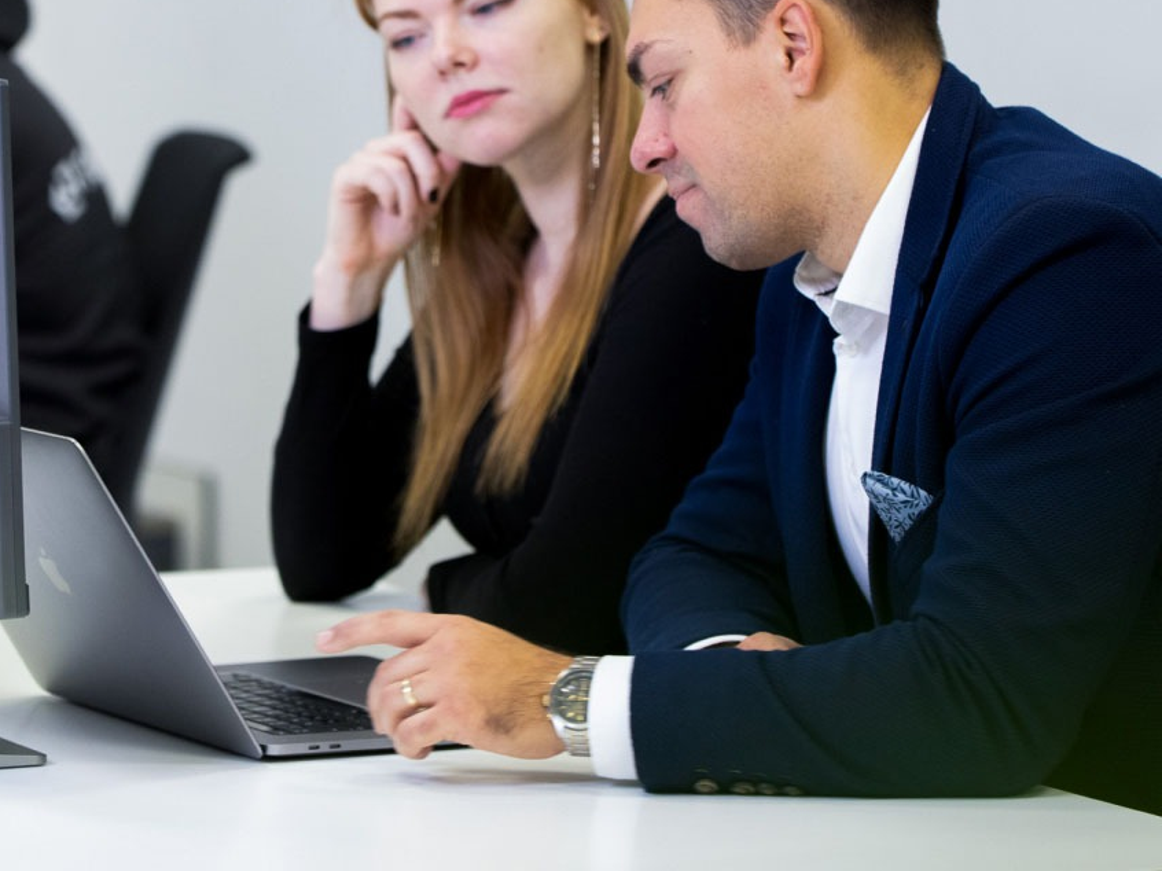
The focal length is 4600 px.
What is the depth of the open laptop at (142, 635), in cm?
288.8
